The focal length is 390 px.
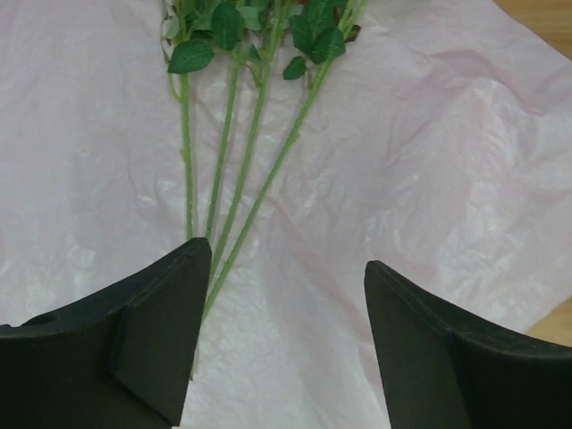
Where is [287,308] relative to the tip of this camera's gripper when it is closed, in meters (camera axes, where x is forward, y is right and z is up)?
(0.174, 0.003, -0.059)

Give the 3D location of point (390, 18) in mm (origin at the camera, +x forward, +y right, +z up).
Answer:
(351, 94, 178)

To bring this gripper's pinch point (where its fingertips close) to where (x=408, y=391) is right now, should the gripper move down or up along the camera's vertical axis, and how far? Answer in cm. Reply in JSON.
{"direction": "down", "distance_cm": 2.3}

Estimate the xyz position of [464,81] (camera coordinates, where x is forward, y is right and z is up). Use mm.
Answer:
(332, 153, 114)

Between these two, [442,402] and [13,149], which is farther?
[13,149]

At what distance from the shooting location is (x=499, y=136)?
326 mm

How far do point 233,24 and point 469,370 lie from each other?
0.32 metres

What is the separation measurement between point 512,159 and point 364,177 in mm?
126

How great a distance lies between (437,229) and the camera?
12.92 inches

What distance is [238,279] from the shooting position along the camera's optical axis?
0.33 m

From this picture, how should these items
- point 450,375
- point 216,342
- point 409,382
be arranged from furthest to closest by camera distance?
point 216,342, point 409,382, point 450,375

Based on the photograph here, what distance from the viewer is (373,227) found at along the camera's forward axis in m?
0.33

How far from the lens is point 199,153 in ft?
1.10

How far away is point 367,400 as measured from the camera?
0.32 meters

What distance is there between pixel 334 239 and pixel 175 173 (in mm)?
148

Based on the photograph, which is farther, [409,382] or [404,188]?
[404,188]

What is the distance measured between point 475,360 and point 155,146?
31.9cm

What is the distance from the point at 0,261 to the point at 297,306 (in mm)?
255

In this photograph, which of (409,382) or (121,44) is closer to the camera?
(409,382)

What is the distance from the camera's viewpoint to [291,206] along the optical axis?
0.33 metres

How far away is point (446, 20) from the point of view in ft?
1.15

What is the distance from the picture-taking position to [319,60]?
0.33 m

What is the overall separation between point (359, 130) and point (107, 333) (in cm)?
29.8

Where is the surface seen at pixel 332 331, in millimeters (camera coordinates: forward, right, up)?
(322, 38, -97)

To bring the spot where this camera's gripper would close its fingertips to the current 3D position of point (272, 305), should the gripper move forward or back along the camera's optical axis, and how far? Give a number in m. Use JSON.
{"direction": "forward", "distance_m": 0.175}

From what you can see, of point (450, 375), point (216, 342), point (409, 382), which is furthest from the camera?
point (216, 342)

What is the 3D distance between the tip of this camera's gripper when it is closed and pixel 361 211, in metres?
0.19
